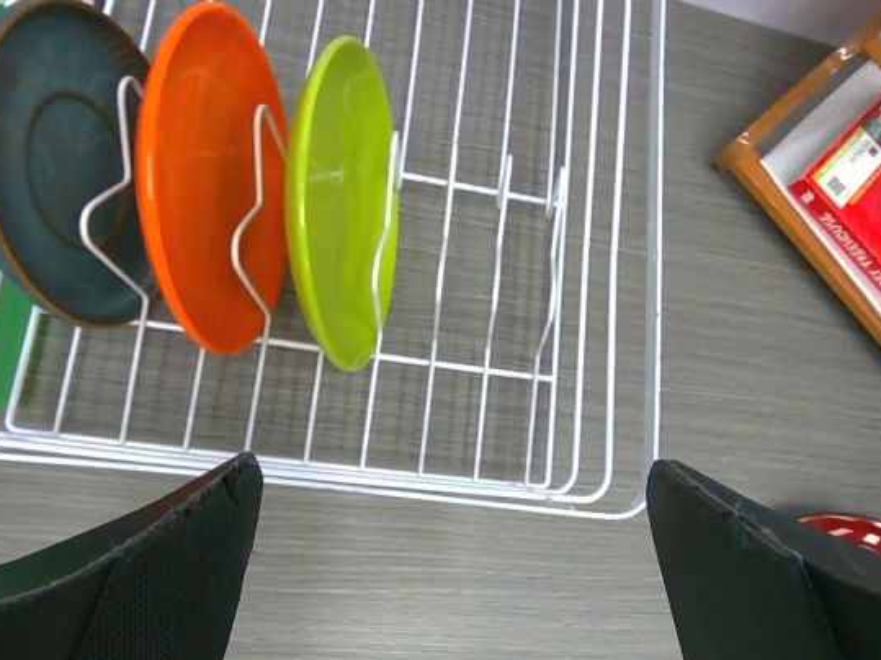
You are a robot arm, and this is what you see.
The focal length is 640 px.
After a left-right mirror of this image, would the part of the orange plate at (210, 77) sit in the left or right half? -> right
Would someone who claims the blue-grey plate at (36, 105) lies left of the image centre be mistaken? -> no
